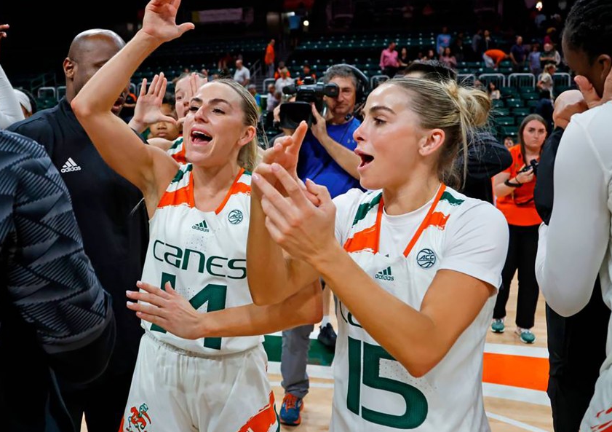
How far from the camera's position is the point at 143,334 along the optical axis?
2.22 metres

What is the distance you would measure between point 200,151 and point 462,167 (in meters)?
1.33

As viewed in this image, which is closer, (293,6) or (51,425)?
(51,425)

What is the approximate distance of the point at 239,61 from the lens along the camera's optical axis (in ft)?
46.9

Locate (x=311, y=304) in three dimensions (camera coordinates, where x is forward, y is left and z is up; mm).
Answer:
(1613, -16, -246)

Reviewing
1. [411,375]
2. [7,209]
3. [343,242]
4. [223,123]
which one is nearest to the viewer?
[7,209]

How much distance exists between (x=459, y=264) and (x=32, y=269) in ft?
2.96

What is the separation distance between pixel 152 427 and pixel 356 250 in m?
0.90

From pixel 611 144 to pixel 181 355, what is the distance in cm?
138

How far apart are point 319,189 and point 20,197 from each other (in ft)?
1.82

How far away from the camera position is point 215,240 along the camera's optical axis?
191 cm

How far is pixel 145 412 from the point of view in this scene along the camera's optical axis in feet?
6.10

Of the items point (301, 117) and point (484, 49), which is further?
point (484, 49)

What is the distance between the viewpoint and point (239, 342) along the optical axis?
189 centimetres

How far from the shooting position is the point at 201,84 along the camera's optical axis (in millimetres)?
2838

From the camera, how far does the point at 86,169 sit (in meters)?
2.19

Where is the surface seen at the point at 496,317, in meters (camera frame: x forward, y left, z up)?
(4.71, -1.54, -0.82)

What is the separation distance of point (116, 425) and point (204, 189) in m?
0.94

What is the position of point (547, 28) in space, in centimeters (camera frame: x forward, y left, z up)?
(1587, -655, 509)

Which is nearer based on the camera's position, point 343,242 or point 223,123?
point 343,242

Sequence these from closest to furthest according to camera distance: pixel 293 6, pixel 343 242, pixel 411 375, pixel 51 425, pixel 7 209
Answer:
pixel 7 209 < pixel 51 425 < pixel 411 375 < pixel 343 242 < pixel 293 6

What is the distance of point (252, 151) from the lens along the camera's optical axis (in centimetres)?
231

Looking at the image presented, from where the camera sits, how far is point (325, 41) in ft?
59.1
